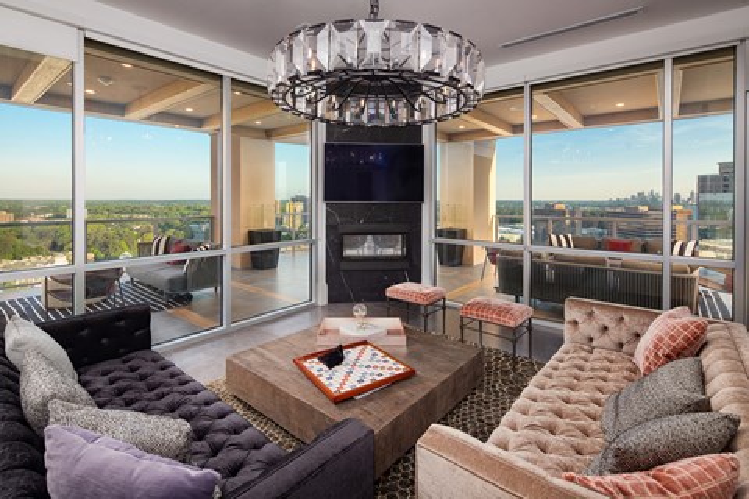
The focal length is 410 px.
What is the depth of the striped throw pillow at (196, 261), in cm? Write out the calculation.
Endpoints: (188, 244), (188, 273)
True size ≈ 30.4 cm
Size in pixels = 273 - 244 = 29 px
Depth = focal length × true size / size in pixels = 410 × 30.4 / 29 = 429.8 cm
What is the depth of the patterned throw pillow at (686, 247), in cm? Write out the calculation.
Endpoints: (672, 248), (697, 248)
True size ≈ 23.8 cm
Size in pixels = 697 - 672 = 25 px
Depth = focal length × true size / size in pixels = 410 × 23.8 / 25 = 390.3 cm
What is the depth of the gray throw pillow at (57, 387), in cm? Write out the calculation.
Endpoints: (25, 353), (95, 406)
True size ≈ 31.1 cm
Size in pixels = √((95 - 25)² + (406 - 353)²) = 88 px
Depth = focal length × true size / size in pixels = 410 × 31.1 / 88 = 144.9 cm
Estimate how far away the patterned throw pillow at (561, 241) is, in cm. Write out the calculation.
Endpoints: (549, 240), (573, 241)
True size ≈ 26.9 cm
Size in pixels = √((573 - 549)² + (241 - 240)²) = 24 px
Depth = focal length × true size / size in pixels = 410 × 26.9 / 24 = 459.5 cm
